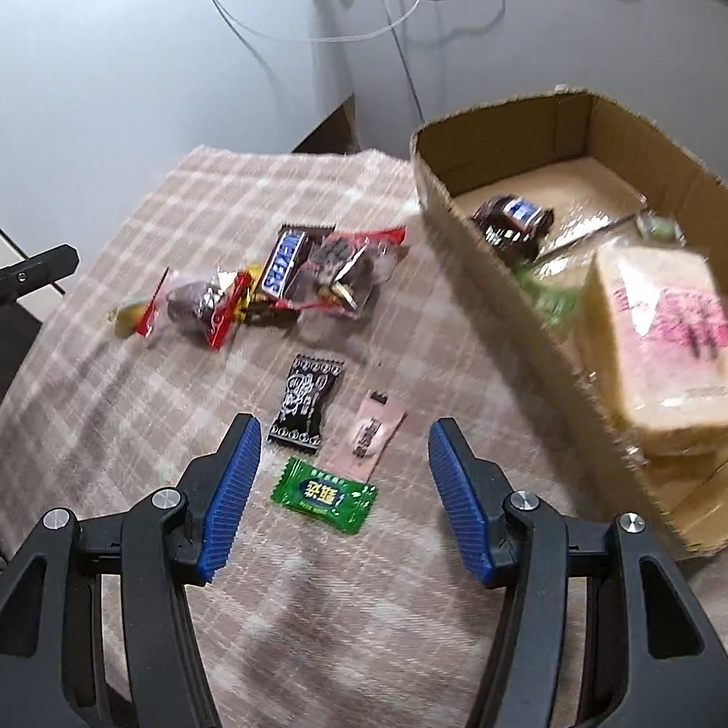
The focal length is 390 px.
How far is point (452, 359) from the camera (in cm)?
19.8
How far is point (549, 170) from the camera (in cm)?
24.7
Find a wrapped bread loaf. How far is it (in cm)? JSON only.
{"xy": [666, 344], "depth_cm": 11.9}
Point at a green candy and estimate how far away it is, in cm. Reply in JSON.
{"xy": [324, 495], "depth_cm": 17.0}
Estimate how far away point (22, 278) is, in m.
0.151
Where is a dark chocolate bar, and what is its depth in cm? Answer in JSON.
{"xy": [512, 219], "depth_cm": 17.1}
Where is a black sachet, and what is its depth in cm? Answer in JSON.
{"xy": [308, 401], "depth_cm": 19.5}
